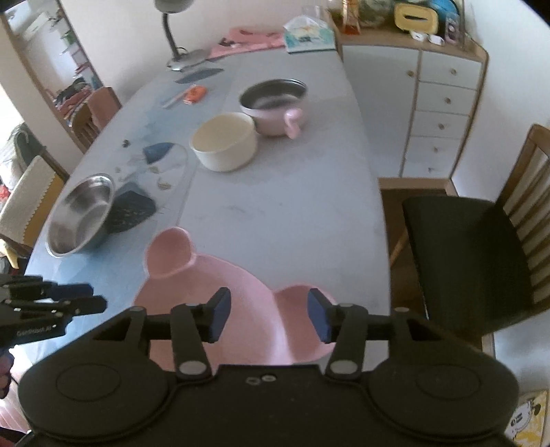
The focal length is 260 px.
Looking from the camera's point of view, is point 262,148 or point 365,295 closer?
point 365,295

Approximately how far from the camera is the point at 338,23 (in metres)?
0.675

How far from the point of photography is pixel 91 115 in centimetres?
98.9

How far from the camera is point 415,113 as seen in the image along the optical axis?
0.823 m

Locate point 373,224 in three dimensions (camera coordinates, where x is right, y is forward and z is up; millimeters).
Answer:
(133, 311, 12)

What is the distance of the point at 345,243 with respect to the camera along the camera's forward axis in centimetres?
30.6

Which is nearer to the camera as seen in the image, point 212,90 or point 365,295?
point 365,295

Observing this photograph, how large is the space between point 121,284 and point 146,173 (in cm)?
24.0

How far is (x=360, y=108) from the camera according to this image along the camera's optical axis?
85.8 cm

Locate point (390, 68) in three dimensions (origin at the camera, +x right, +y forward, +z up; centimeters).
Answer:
(41.8, 68.3, 57.7)

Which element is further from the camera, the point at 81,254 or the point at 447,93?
the point at 447,93

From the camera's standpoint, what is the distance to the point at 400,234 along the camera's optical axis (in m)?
1.091

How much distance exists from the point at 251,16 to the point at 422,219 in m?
1.057

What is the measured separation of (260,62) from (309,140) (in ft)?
1.558

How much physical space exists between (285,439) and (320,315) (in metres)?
0.066

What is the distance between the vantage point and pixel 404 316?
3.16 inches

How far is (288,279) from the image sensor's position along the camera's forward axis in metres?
0.297

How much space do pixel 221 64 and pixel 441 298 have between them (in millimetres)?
976

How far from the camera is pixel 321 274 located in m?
0.291

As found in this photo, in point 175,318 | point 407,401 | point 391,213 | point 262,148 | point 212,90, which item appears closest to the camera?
point 407,401

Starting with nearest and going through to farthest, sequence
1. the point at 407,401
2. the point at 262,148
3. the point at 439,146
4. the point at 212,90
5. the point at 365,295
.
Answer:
1. the point at 407,401
2. the point at 365,295
3. the point at 262,148
4. the point at 212,90
5. the point at 439,146

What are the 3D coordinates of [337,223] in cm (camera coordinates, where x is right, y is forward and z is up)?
(8.6, 32.3, 1.4)

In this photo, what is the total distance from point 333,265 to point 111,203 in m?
0.360
